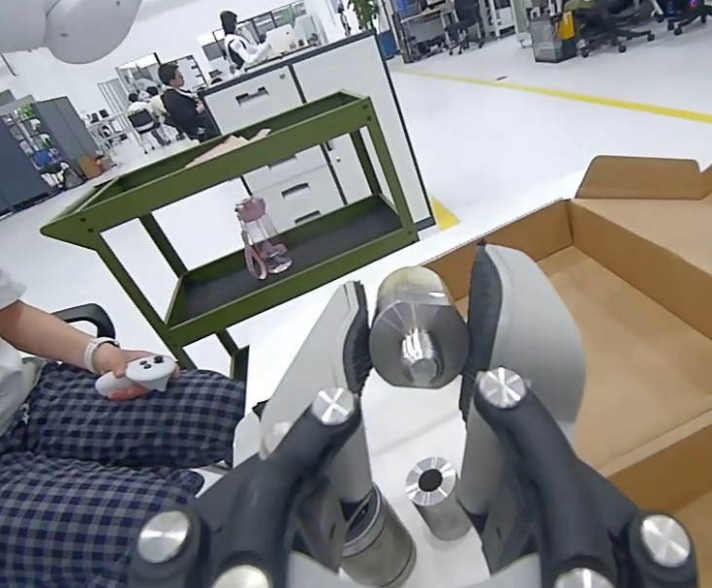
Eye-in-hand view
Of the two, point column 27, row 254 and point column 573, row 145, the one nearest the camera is point column 573, row 145.
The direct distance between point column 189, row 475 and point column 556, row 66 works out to 442.9 cm.
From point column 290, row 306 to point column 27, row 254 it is 451.2 cm.
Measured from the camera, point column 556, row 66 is 391.4 cm away.
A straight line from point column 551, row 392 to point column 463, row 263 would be 45.7 cm long.
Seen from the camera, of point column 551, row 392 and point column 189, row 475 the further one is point column 189, row 475.
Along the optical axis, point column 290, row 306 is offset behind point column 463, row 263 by 19.3 cm.
